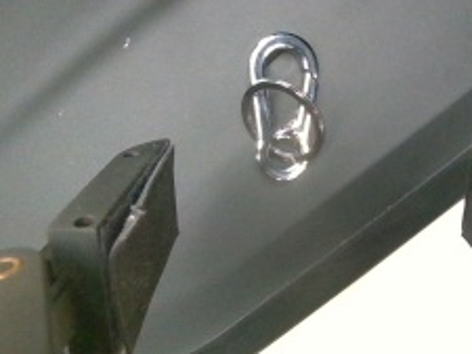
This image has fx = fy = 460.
How wide does the chrome snap hook measure?
Roughly 2.6 cm.
Along whichever side is longest, how long is the chrome snap hook?
It's about 5.0 cm long.
Checking: how far is the chrome snap hook from my camera right now?
15.9 cm or so.
